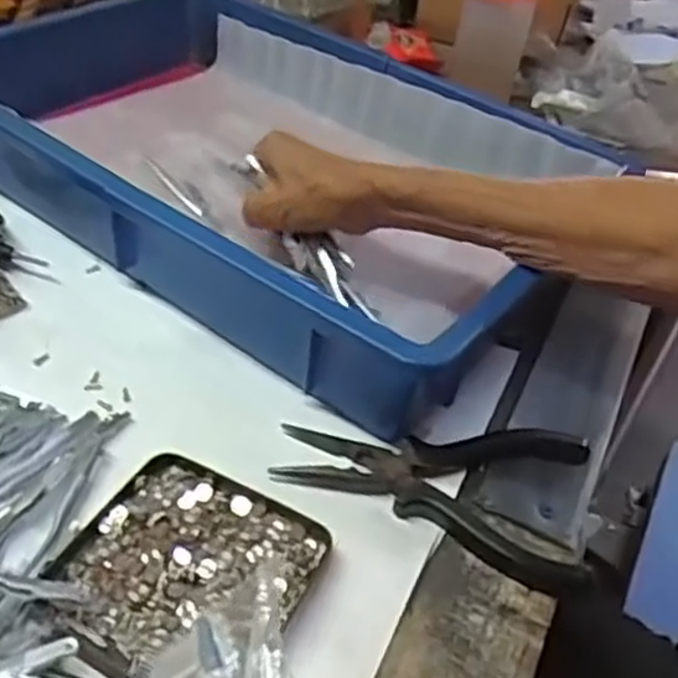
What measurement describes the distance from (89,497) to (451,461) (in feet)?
0.582

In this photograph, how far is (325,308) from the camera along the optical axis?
39.5cm

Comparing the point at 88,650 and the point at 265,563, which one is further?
the point at 265,563

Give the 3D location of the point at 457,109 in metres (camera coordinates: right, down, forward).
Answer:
(0.090, -0.174, 0.616)

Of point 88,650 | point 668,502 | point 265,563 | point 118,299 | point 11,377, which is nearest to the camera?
point 88,650

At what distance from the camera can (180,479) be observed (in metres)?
0.390

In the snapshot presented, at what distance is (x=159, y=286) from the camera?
50.4cm

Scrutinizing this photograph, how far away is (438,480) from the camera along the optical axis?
0.424 metres

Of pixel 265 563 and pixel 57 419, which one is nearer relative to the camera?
pixel 265 563

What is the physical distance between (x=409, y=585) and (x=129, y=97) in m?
0.487

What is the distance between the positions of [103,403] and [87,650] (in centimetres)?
13.8

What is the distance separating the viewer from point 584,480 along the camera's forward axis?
0.425 metres

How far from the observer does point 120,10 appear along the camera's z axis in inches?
28.06

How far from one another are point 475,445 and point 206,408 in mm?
142

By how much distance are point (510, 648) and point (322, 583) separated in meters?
0.084

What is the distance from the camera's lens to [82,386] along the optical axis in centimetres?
44.2

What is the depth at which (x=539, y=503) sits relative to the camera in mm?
417

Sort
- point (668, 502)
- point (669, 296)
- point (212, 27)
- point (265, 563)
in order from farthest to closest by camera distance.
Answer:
1. point (668, 502)
2. point (212, 27)
3. point (669, 296)
4. point (265, 563)

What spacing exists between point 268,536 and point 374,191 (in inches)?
7.88

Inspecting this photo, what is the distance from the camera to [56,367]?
44.9 cm

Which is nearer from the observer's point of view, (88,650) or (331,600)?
(88,650)

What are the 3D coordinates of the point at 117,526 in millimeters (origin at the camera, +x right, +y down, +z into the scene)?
(-98, 82, 366)

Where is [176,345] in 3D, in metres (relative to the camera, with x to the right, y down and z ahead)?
(-0.094, 0.003, 0.473)
